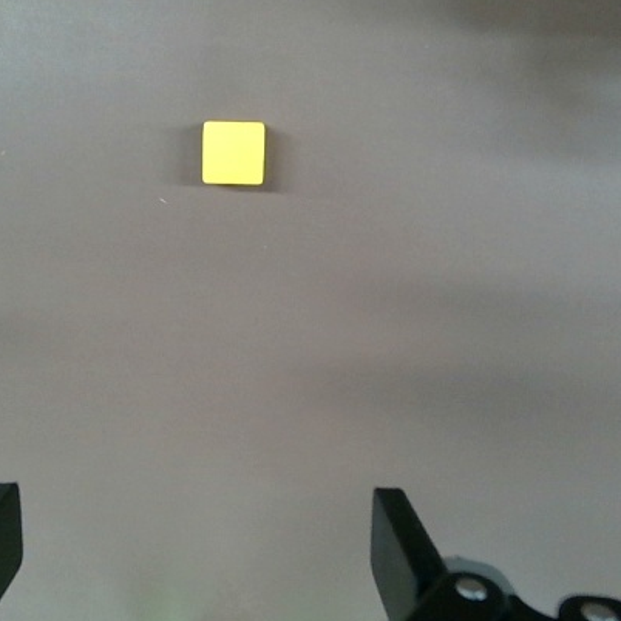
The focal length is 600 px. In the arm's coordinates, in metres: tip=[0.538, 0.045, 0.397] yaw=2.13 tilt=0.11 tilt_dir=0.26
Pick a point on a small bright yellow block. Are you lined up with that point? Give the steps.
Small bright yellow block: at (232, 142)
Going straight down, the gripper lands at: (240, 252)
Gap right in the image ~ -0.004 m
Gap up in the image ~ 0.099 m
Image right, in the arm's axes = (cos(yaw), sin(yaw)) = (cos(2.13), sin(2.13)) = (-0.531, 0.848)
Image up, in the arm's axes = (-sin(yaw), cos(yaw)) = (-0.848, -0.531)
Move = gap right * image right + gap up * image up = -0.004 * (-0.531, 0.848) + 0.099 * (-0.848, -0.531) = (-0.082, -0.056) m
New position = tip + move = (0.538, 0.045) + (-0.082, -0.056) = (0.456, -0.011) m
Distance to move = sqrt((-0.082)**2 + (-0.056)**2) = 0.099 m
Lined up (within 0.02 m)? 0.099 >= 0.02, so no
